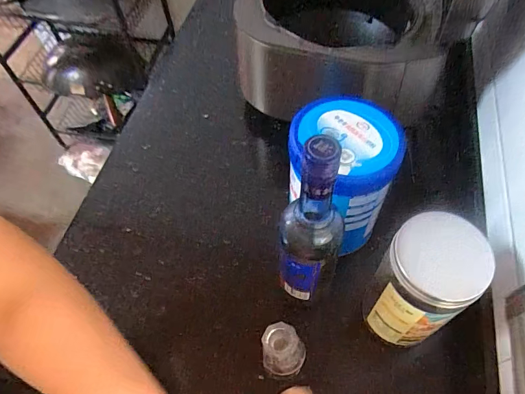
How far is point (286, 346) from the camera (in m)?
0.394
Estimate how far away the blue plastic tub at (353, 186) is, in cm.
47.5
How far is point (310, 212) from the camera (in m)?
0.344
